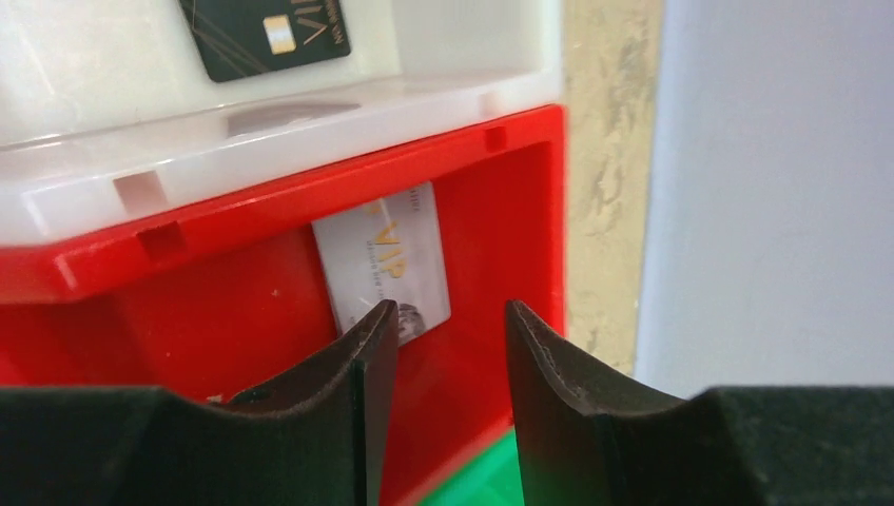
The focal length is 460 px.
Operator: From the camera, how far is the silvery card?
Robot: around 19.9 centimeters
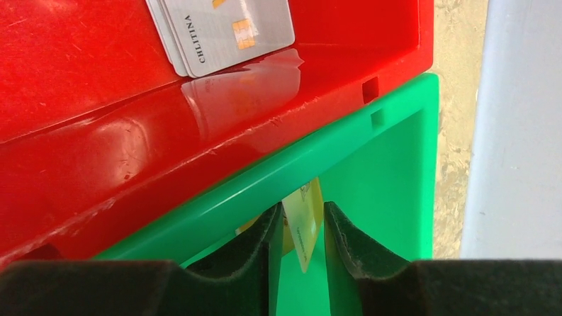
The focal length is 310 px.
Operator: From the camera, how far is the red tray at (88, 132)?
Robot: around 9.9 centimeters
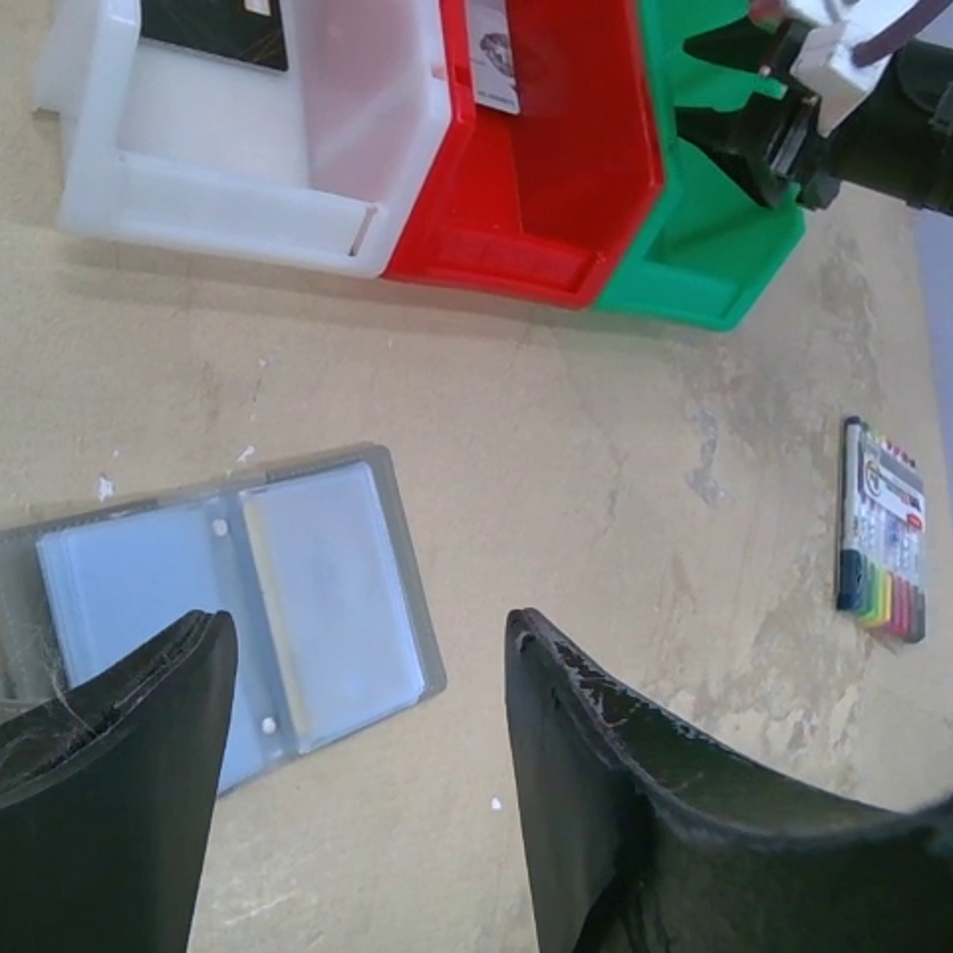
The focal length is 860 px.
Operator: From the camera, how far is the green plastic tray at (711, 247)?
Robot: around 44.1 centimeters
